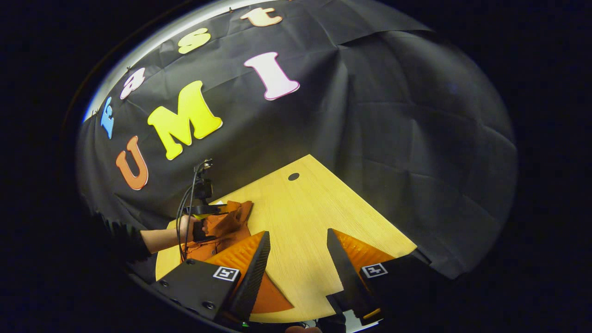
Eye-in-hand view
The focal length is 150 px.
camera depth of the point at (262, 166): 754 millimetres
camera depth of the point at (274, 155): 746 millimetres
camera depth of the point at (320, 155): 834 millimetres
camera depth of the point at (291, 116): 675 millimetres
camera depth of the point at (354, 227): 327 millimetres
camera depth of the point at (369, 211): 348 millimetres
